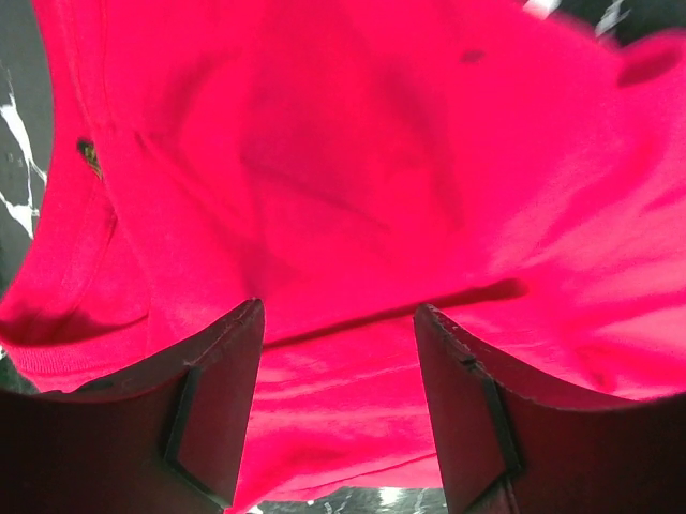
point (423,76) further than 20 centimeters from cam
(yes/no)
No
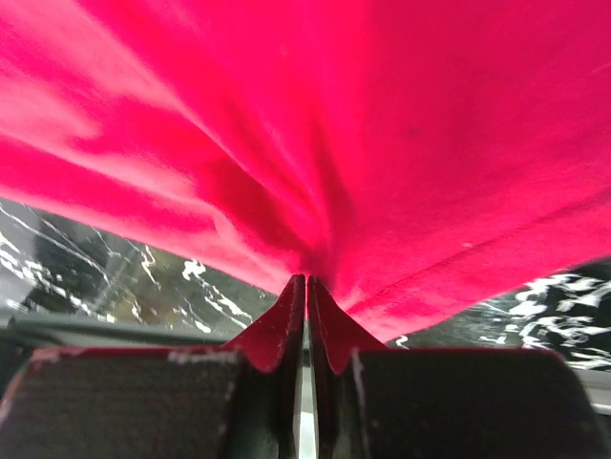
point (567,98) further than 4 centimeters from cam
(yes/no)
Yes
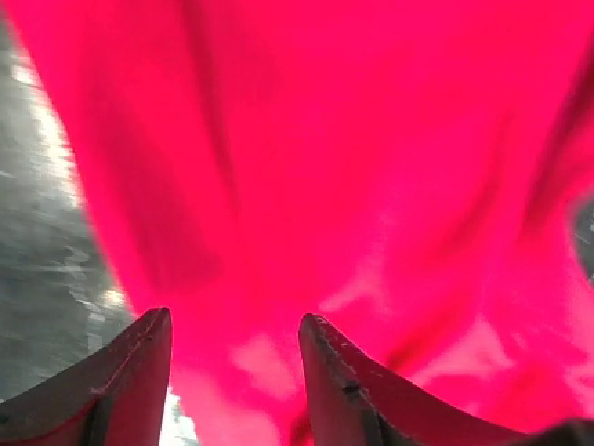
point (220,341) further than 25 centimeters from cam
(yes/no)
No
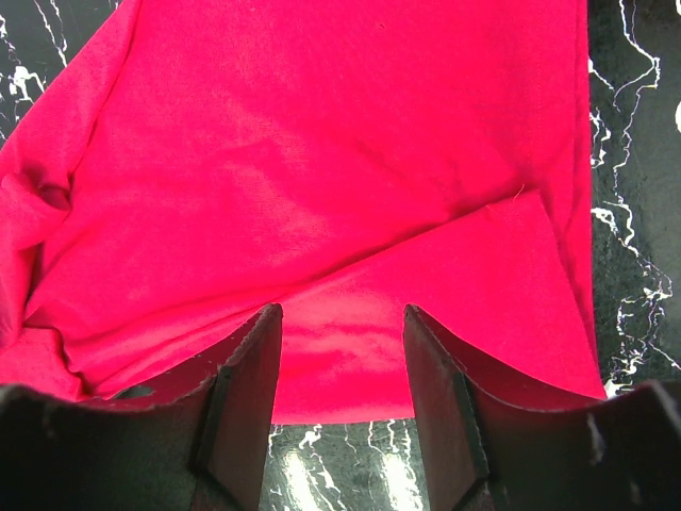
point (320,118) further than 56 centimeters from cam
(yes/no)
No
